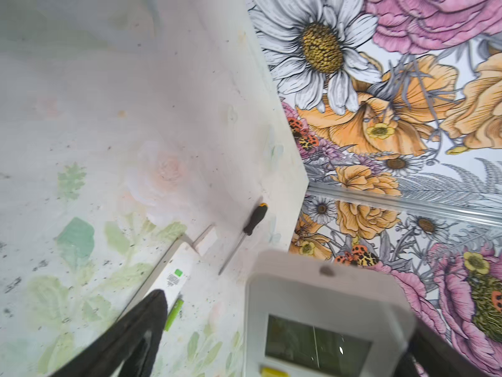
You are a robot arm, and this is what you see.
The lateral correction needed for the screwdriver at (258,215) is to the left.
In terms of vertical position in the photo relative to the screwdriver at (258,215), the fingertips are further down.
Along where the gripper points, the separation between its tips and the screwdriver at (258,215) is 35.8 centimeters.
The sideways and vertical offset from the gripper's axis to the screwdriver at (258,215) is 2.5 centimeters left and 20.7 centimeters down.
